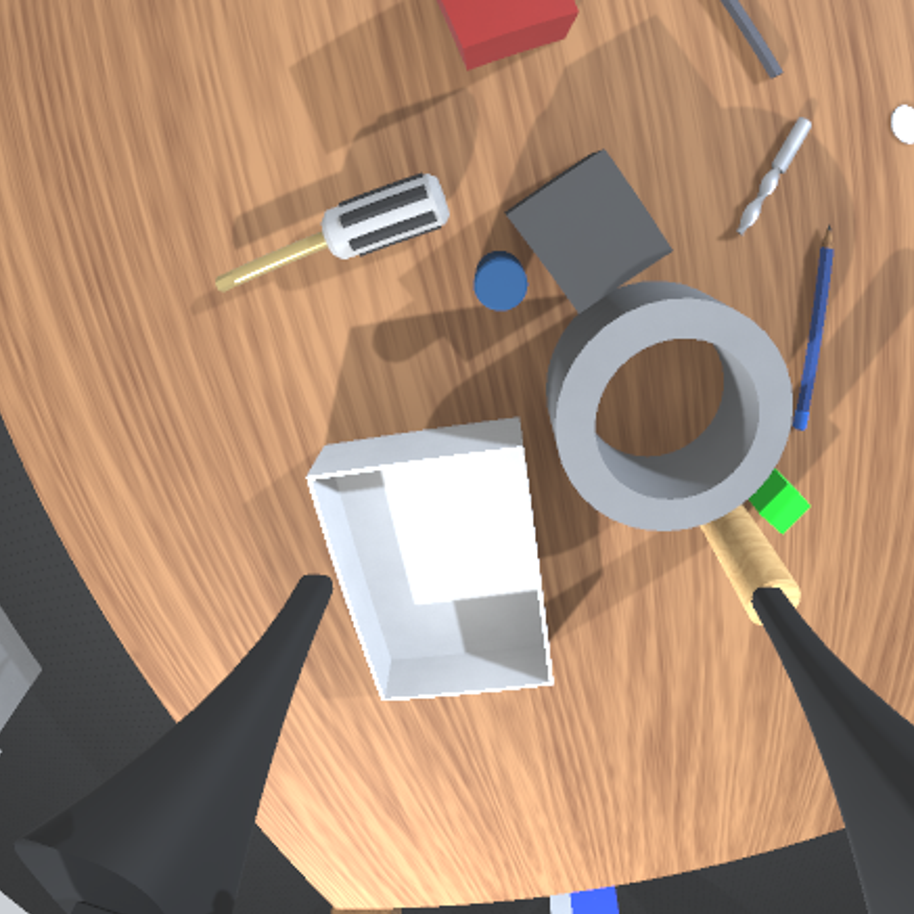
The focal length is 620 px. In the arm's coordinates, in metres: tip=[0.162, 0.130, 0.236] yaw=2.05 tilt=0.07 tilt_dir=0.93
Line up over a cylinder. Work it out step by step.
Cylinder: at (500, 281)
Where the gripper would land: (512, 339)
Offset right in the picture: about -0.007 m
Offset up in the picture: about 0.034 m
Picture right, in the arm's axes = (cos(yaw), sin(yaw)) = (cos(2.05), sin(2.05)) = (-0.461, 0.887)
Picture up, in the arm's axes = (-sin(yaw), cos(yaw)) = (-0.887, -0.461)
Move = offset right * picture right + offset up * picture up = -0.007 * (-0.461, 0.887) + 0.034 * (-0.887, -0.461) = (-0.027, -0.022) m
New position = tip + move = (0.162, 0.130) + (-0.027, -0.022) = (0.135, 0.108) m
Length of the move = sqrt((-0.027)^2 + (-0.022)^2) = 0.035 m
Lined up before moving (within 0.02 m)? 0.035 >= 0.02, so no
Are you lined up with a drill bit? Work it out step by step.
Drill bit: at (777, 170)
Where the gripper would land: (512, 339)
Offset right in the picture: about 0.122 m
Offset up in the picture: about 0.096 m
Picture right, in the arm's axes = (cos(yaw), sin(yaw)) = (cos(2.05), sin(2.05)) = (-0.461, 0.887)
Picture up, in the arm's axes = (-sin(yaw), cos(yaw)) = (-0.887, -0.461)
Move = offset right * picture right + offset up * picture up = 0.122 * (-0.461, 0.887) + 0.096 * (-0.887, -0.461) = (-0.141, 0.064) m
New position = tip + move = (0.162, 0.130) + (-0.141, 0.064) = (0.021, 0.194) m
Length of the move = sqrt((-0.141)^2 + 0.064^2) = 0.155 m
Lined up (within 0.02 m)? 0.155 >= 0.02, so no
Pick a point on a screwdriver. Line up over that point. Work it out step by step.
Screwdriver: at (360, 226)
Where the gripper would land: (512, 339)
Offset right in the picture: about -0.067 m
Offset up in the picture: about 0.056 m
Picture right, in the arm's axes = (cos(yaw), sin(yaw)) = (cos(2.05), sin(2.05)) = (-0.461, 0.887)
Picture up, in the arm's axes = (-sin(yaw), cos(yaw)) = (-0.887, -0.461)
Move = offset right * picture right + offset up * picture up = -0.067 * (-0.461, 0.887) + 0.056 * (-0.887, -0.461) = (-0.019, -0.085) m
New position = tip + move = (0.162, 0.130) + (-0.019, -0.085) = (0.143, 0.045) m
Length of the move = sqrt((-0.019)^2 + (-0.085)^2) = 0.087 m
Lined up before moving (within 0.02 m)? 0.087 >= 0.02, so no
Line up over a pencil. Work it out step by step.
Pencil: at (814, 331)
Where the gripper would land: (512, 339)
Offset right in the picture: about 0.155 m
Offset up in the picture: about 0.018 m
Picture right, in the arm's axes = (cos(yaw), sin(yaw)) = (cos(2.05), sin(2.05)) = (-0.461, 0.887)
Picture up, in the arm's axes = (-sin(yaw), cos(yaw)) = (-0.887, -0.461)
Move = offset right * picture right + offset up * picture up = 0.155 * (-0.461, 0.887) + 0.018 * (-0.887, -0.461) = (-0.087, 0.129) m
New position = tip + move = (0.162, 0.130) + (-0.087, 0.129) = (0.075, 0.259) m
Length of the move = sqrt((-0.087)^2 + 0.129^2) = 0.156 m
Lined up before moving (within 0.02 m)? 0.156 >= 0.02, so no
